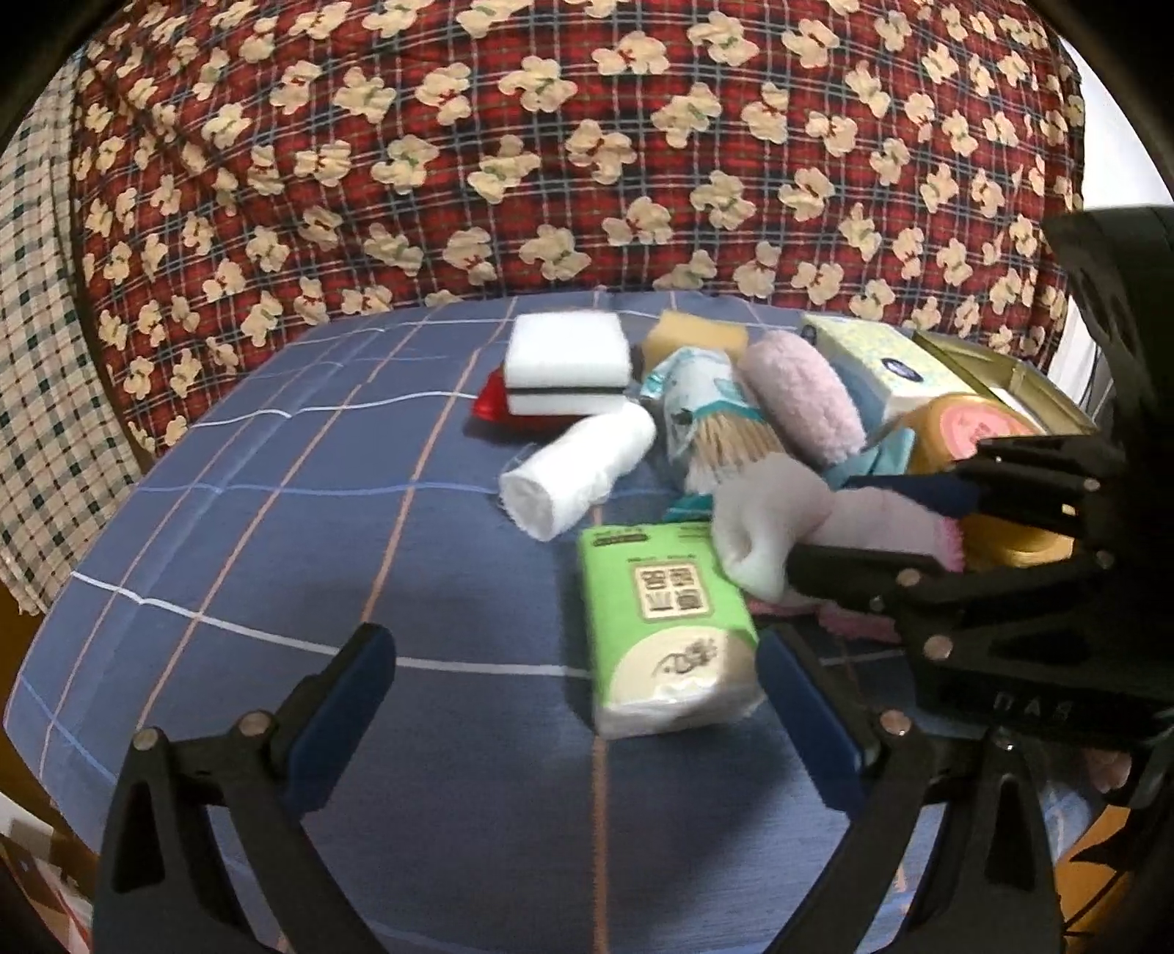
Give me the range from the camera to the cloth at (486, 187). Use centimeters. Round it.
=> 38
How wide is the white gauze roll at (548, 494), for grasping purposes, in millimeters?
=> 31
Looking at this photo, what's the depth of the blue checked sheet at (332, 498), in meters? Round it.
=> 0.21
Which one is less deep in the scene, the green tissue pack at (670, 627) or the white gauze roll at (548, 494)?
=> green tissue pack
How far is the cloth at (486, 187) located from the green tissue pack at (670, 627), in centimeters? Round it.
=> 46
